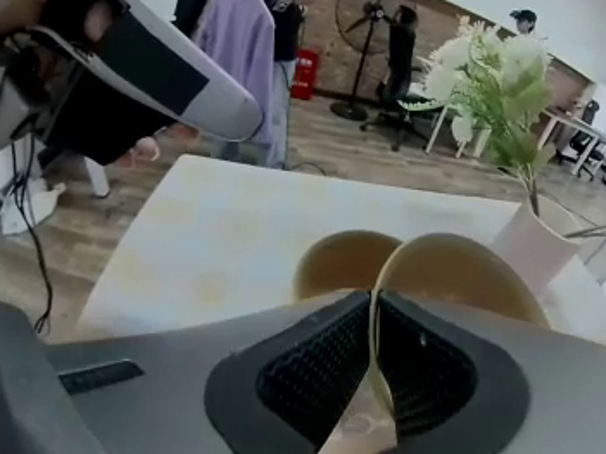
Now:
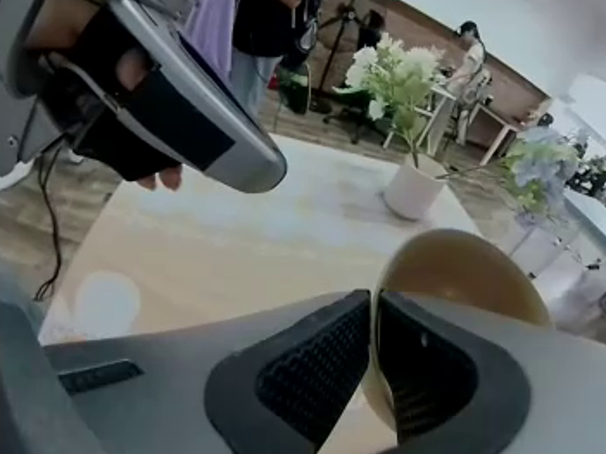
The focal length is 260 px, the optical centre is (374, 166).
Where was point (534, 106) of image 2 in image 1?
[578, 93]
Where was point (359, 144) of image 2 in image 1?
[401, 150]
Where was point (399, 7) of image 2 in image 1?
[429, 1]
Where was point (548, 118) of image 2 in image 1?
[593, 105]
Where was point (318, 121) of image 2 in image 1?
[355, 129]
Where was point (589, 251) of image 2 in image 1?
out of view
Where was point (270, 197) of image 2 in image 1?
hidden
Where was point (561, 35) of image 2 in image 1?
[600, 15]
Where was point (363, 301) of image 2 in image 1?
on the gripper
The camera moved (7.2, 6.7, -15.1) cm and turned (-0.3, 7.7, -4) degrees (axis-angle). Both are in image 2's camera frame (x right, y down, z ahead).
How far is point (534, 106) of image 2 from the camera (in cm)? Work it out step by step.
Match in image 1: (578, 93)
Lens distortion: too large to triangulate
Depth: about 382.5 cm
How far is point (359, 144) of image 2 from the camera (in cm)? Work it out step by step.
Match in image 1: (401, 150)
Lens distortion: small
With the camera's turn undone = (401, 150) rotated by (0.3, -7.7, 4) degrees = (367, 149)
Parallax in x = 367 - 359 = 8 px, too small to triangulate
Depth: about 244.1 cm
